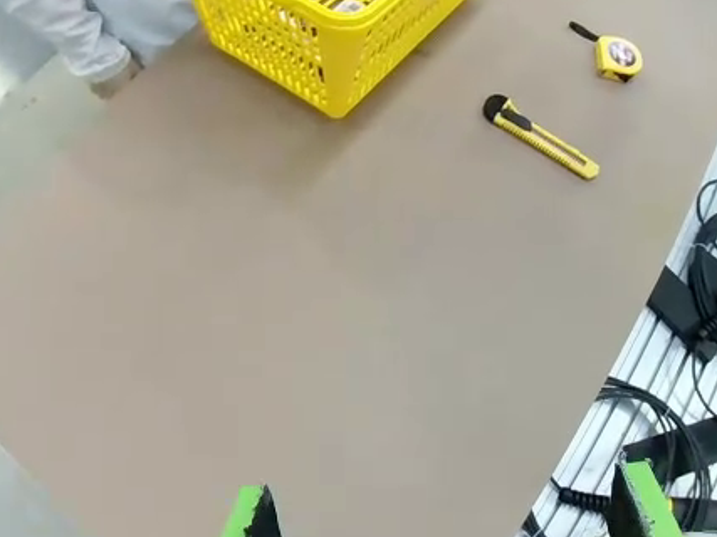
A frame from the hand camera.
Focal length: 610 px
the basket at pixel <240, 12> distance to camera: 52.8 cm
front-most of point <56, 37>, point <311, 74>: point <311, 74>
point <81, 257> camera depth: 55.9 cm
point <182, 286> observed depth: 55.3 cm
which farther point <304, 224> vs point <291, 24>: point <304, 224>
